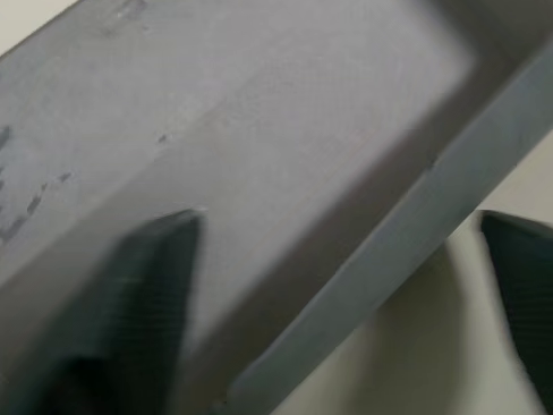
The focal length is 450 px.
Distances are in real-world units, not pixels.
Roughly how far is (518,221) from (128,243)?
0.232 feet

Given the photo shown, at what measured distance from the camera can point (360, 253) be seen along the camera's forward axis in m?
0.081

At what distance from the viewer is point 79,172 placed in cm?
10.9

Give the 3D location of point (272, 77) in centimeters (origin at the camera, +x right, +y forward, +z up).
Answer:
(-0.1, 11.5, 3.4)

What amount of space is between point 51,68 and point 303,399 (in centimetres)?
10.4

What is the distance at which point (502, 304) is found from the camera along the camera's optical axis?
3.30 inches

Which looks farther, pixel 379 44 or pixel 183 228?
pixel 379 44

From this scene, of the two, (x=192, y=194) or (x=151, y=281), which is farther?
(x=192, y=194)

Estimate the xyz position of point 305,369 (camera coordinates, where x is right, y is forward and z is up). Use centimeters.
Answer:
(0.6, 8.5, -3.0)

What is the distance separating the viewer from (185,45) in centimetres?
11.7

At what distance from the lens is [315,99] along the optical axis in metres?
0.112

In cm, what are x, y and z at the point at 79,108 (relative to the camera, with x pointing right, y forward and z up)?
(-5.0, 11.5, 2.5)

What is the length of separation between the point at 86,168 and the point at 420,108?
0.083 m

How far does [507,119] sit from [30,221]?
10.7 centimetres

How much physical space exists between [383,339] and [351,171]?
0.127 feet

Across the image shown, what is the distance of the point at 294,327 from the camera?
7.6cm

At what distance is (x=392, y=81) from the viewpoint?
0.374ft

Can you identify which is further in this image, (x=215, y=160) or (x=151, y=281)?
(x=215, y=160)

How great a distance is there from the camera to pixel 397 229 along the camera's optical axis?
8.3cm

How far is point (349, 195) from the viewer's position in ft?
0.345

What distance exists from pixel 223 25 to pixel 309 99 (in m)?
0.031
